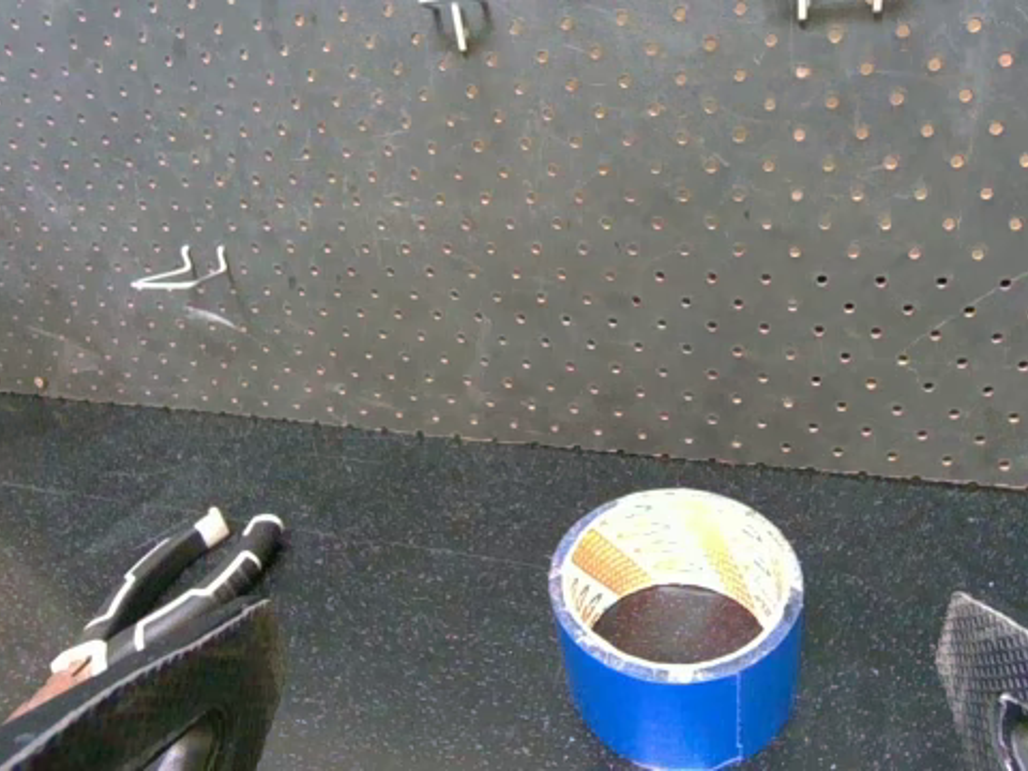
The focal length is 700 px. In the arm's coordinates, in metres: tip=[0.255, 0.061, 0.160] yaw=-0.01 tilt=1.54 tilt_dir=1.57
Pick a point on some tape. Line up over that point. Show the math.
Tape: pixel (677, 622)
Going straight down, the gripper lands: below the image
Error right in the image ≈ 0.011 m
Error up in the image ≈ 0.134 m
Image right, in the arm's axes = (cos(yaw), sin(yaw)) = (cos(-0.01), sin(-0.01)) = (1.000, -0.010)
Image up, in the arm's axes = (-sin(yaw), cos(yaw)) = (0.010, 1.000)
Move = error right × image right + error up × image up = 0.011 × (1.000, -0.010) + 0.134 × (0.010, 1.000) = (0.012, 0.134) m
Target = tip + move = (0.255, 0.061) + (0.012, 0.134) = (0.267, 0.195) m
Length of the move = √(0.012² + 0.134²) = 0.135 m
Lined up before moving (within 0.02 m)? 0.135 ≥ 0.02, so no
